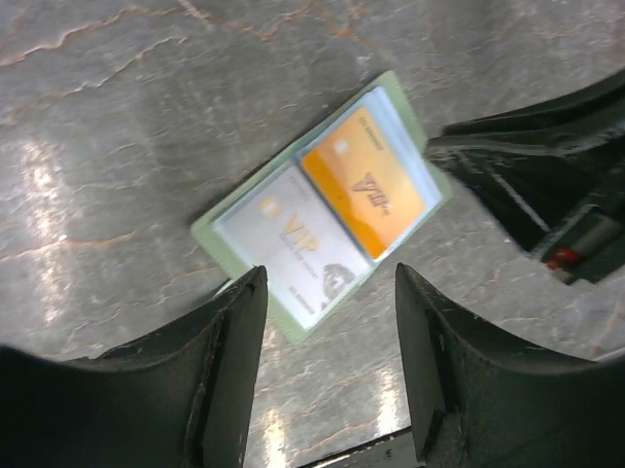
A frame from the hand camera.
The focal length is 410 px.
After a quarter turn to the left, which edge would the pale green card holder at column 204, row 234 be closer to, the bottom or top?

bottom

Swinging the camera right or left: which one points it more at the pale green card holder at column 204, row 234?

left

